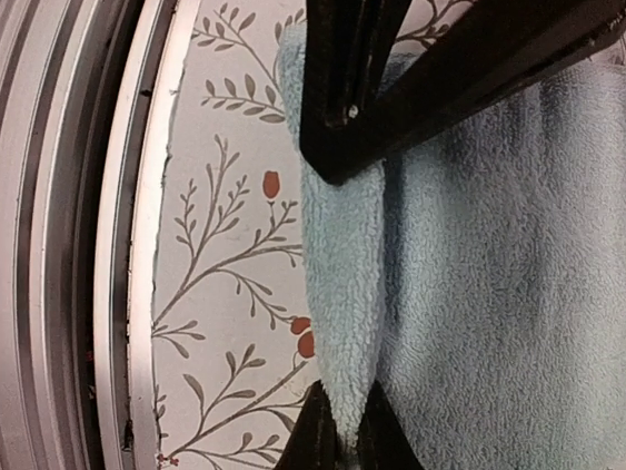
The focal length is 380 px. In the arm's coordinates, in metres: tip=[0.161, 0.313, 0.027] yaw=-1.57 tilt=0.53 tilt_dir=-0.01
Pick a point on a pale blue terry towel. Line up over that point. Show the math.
Pale blue terry towel: at (502, 273)
Spot straight below the gripper: (346, 395)
Error right in the picture ≈ 0.050 m
Error up in the picture ≈ 0.031 m
Picture right, in the arm's axes = (cos(yaw), sin(yaw)) = (cos(-1.57), sin(-1.57)) = (0.001, -1.000)
Picture up, in the arm's axes = (-sin(yaw), cos(yaw)) = (1.000, 0.001)
Move = error right × picture right + error up × picture up = 0.050 × (0.001, -1.000) + 0.031 × (1.000, 0.001) = (0.031, -0.050) m
Target = tip + move = (0.161, 0.313) + (0.031, -0.050) = (0.192, 0.263) m
Length of the move = √(0.031² + (-0.050)²) = 0.059 m
Lined up to begin with (within 0.02 m)? 0.059 ≥ 0.02, so no
